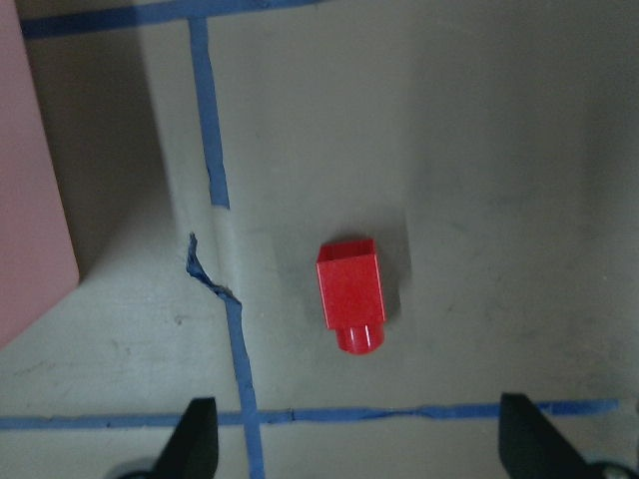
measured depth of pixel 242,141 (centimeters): 25.0
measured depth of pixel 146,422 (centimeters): 29.7
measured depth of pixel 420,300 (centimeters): 26.5
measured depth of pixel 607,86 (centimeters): 23.1
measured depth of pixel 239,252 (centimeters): 26.6
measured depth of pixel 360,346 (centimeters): 24.7
